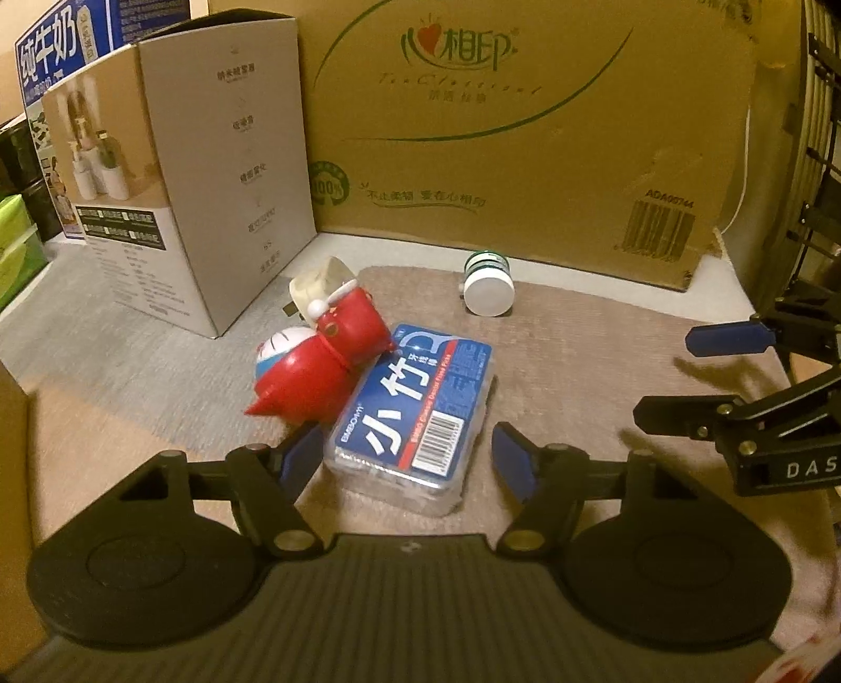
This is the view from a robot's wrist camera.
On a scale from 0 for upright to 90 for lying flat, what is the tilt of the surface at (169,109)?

0°.

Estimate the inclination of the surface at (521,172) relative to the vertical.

0°.

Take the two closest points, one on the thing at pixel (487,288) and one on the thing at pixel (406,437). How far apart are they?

5.1 cm.

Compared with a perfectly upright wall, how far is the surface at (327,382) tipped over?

30°.

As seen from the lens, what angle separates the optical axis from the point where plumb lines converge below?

44°.

